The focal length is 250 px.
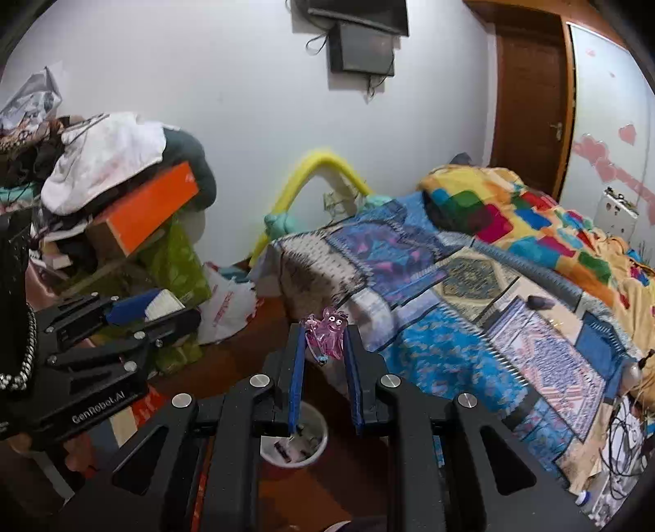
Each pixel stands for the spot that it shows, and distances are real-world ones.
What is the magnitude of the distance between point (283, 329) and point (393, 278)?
0.633m

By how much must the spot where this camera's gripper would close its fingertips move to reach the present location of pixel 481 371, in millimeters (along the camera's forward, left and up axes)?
(198, -263, -128)

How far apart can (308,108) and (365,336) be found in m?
1.075

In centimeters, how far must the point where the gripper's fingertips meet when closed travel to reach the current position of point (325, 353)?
0.8

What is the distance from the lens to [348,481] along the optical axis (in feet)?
1.777

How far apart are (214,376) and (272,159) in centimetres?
95.9

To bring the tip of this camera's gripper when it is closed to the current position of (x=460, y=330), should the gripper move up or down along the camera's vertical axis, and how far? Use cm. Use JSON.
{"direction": "down", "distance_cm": 7.1}

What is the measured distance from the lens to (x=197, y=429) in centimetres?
6.0

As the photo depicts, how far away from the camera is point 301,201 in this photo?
1.279 metres

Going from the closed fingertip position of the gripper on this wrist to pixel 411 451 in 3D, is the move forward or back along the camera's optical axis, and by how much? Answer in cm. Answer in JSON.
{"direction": "back", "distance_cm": 8.2}

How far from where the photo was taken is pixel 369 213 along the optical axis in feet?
2.477

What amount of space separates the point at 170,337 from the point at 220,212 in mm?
1037

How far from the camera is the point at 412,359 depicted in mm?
385

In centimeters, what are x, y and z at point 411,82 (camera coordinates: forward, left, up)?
(124.6, -60.8, 124.1)

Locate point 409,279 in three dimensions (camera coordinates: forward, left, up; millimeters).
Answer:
(513, -191, -19)

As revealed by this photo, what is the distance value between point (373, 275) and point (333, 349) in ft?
1.230

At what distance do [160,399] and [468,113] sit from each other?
2.953m

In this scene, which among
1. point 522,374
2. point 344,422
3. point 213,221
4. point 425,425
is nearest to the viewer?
point 425,425

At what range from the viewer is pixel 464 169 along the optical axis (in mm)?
829

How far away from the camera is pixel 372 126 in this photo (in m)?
1.282

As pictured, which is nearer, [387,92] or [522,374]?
[522,374]

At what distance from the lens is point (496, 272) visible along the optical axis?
1.655 feet

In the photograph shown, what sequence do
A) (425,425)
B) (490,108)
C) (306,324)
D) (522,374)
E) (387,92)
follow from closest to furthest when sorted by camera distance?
(425,425) < (306,324) < (522,374) < (387,92) < (490,108)

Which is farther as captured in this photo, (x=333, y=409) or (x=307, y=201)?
(x=307, y=201)

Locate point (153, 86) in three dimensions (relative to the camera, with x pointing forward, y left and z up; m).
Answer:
(0.600, 0.624, 0.696)

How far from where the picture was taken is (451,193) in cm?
77.1

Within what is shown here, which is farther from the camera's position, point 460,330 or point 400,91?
point 400,91
